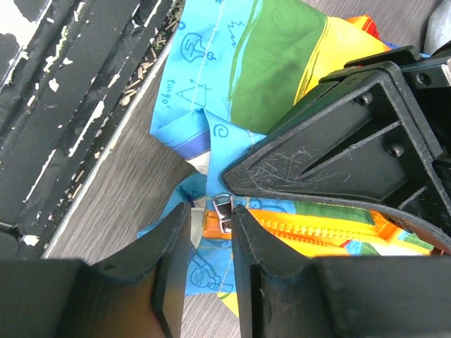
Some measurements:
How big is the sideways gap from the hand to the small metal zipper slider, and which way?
I'd say 7 millimeters to the right.
